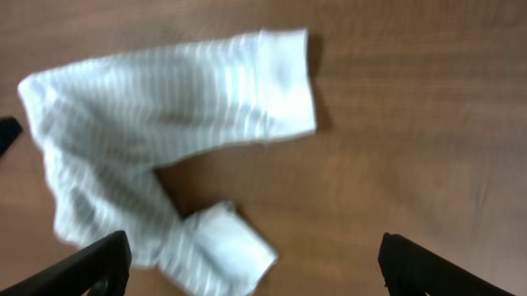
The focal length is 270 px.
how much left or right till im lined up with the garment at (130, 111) 0.124 meters left, more or less.
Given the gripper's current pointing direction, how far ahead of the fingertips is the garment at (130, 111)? 0.169 meters more.
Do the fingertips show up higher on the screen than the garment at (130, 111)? No.
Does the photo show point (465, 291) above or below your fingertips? In the photo, point (465, 291) is below the fingertips.
